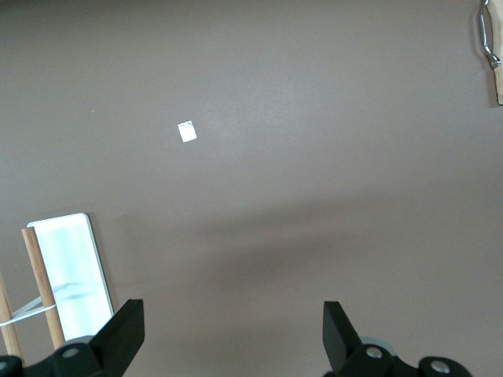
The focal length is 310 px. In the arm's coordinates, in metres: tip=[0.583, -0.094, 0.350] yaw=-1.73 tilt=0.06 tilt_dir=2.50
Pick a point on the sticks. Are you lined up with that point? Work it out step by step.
Sticks: at (39, 276)
Where the gripper would land: (253, 199)
Offset right in the picture ≈ -0.301 m
Offset up in the picture ≈ -0.086 m
Picture right, in the arm's axes = (cos(yaw), sin(yaw)) = (cos(-1.73), sin(-1.73)) = (-0.159, -0.987)
Picture up, in the arm's axes = (-sin(yaw), cos(yaw)) = (0.987, -0.159)
Move = offset right × picture right + offset up × picture up = -0.301 × (-0.159, -0.987) + (-0.086) × (0.987, -0.159) = (-0.037, 0.311) m
New position = tip + move = (0.583, -0.094) + (-0.037, 0.311) = (0.546, 0.217) m
Distance to move = √((-0.037)² + 0.311²) = 0.313 m
Lined up (within 0.02 m)? 0.313 ≥ 0.02, so no
